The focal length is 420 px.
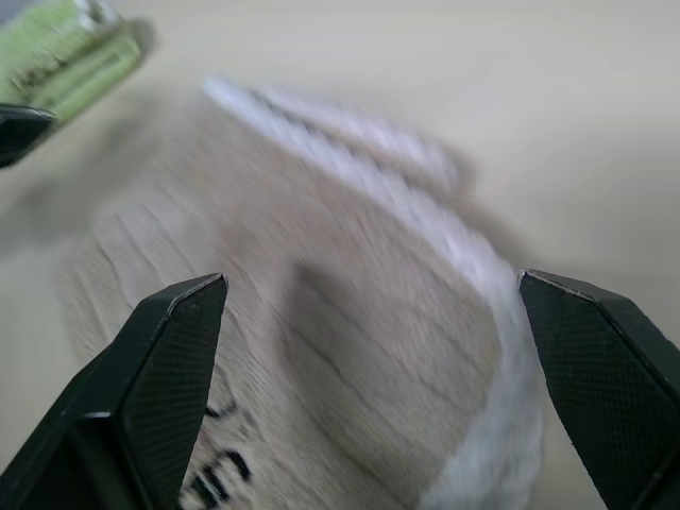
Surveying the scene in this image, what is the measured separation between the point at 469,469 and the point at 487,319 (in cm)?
3.4

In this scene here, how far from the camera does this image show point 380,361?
107 mm

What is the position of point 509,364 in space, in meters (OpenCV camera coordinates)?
(0.040, 0.026, 0.096)

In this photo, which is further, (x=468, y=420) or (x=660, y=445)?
(x=468, y=420)

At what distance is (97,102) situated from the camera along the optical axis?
342mm

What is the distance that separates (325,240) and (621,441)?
89 millimetres

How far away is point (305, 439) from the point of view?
10.5cm

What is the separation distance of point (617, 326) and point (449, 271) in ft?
0.160

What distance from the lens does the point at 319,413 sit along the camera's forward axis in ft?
0.351

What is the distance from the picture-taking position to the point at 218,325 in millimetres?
97

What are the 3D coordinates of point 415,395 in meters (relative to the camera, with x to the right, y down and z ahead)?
(0.019, 0.034, 0.100)

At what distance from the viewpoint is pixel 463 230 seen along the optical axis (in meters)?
0.119

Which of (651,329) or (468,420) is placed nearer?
(651,329)

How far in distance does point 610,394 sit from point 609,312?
13 millimetres

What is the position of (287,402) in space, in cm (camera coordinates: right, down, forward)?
(-1.3, 3.9, 11.2)

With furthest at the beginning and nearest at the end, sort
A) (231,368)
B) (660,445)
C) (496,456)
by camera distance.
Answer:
(231,368), (496,456), (660,445)

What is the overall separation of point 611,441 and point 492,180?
0.269ft

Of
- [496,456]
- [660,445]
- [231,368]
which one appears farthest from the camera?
[231,368]

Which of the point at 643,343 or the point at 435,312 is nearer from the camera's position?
the point at 643,343

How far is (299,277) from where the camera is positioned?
5.07 inches

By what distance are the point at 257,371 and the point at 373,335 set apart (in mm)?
35

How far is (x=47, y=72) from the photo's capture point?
12.88 inches

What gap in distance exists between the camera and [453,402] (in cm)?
9.7
